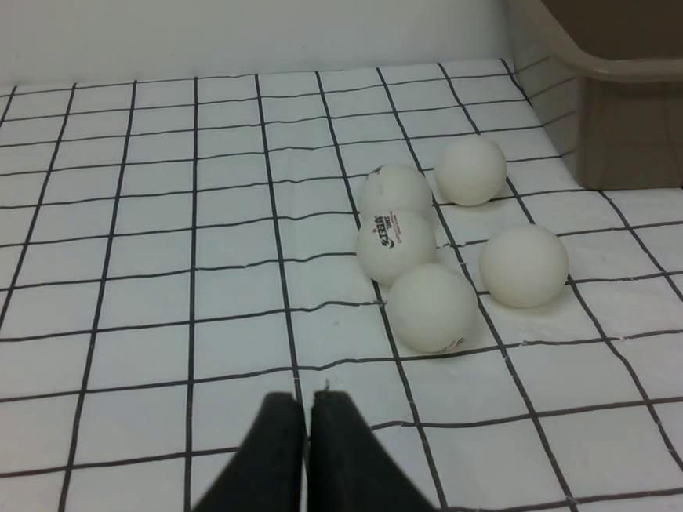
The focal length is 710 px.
closer: the spot at pixel 295,204 or the spot at pixel 377,24	spot at pixel 295,204
the spot at pixel 506,423 z distance from camera (centimeters)	29.6
the spot at pixel 575,234 range from camera (centimeters)	39.5
the spot at pixel 456,405 vs the spot at pixel 269,303 nearer	spot at pixel 456,405
the spot at pixel 498,240 camera range (centimeters)	34.4
d(the spot at pixel 269,303, the spot at pixel 498,240) (centimeters)	11.5
